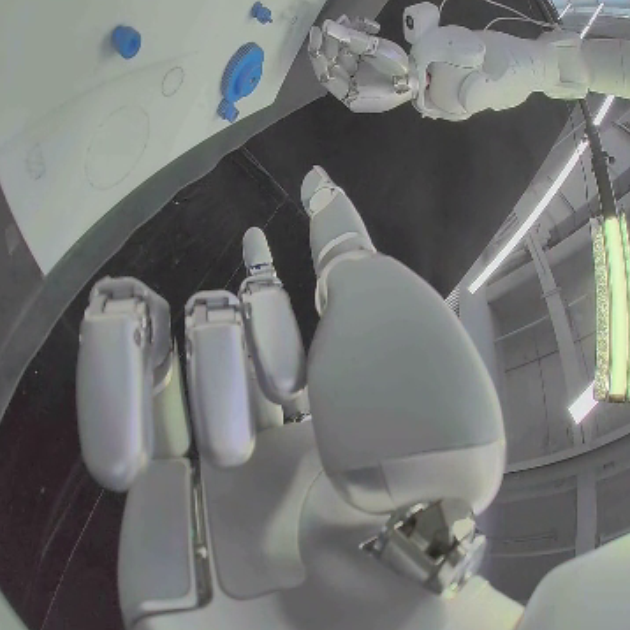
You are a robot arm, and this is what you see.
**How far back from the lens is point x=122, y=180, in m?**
0.164 metres

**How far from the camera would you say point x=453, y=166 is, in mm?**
725 millimetres

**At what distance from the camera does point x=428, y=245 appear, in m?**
0.977 metres

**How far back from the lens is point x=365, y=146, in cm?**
74.2 centimetres

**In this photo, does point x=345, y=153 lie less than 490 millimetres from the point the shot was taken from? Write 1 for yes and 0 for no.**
0

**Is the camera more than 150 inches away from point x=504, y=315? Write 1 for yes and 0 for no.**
0

